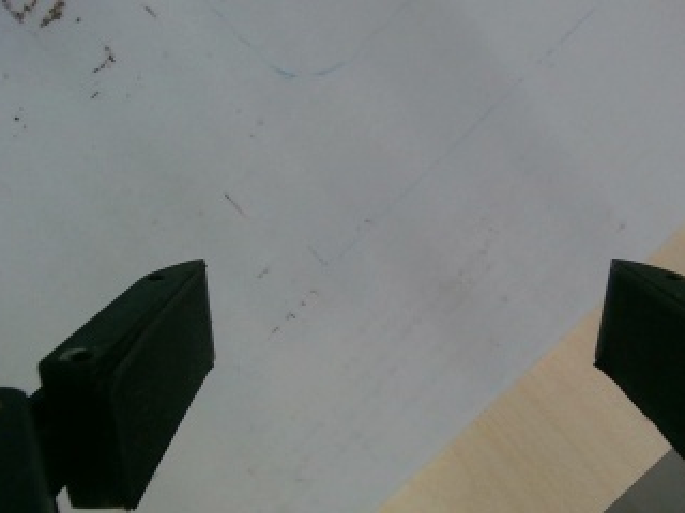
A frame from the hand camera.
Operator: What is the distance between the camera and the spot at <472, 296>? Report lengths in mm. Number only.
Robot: 259
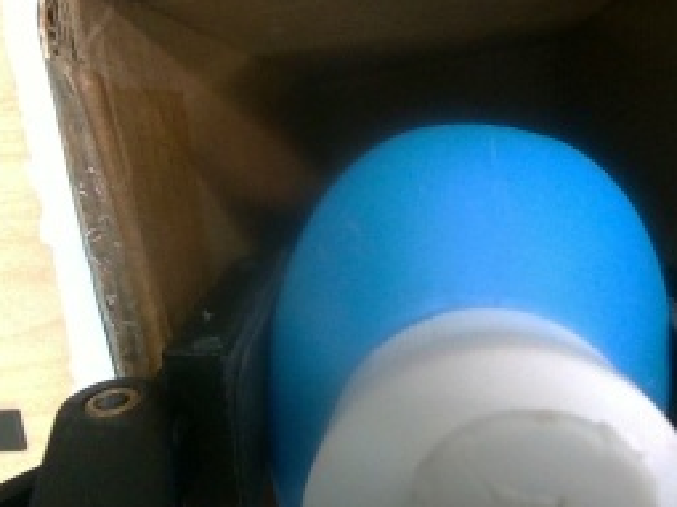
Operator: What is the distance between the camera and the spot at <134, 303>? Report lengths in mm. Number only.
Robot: 80
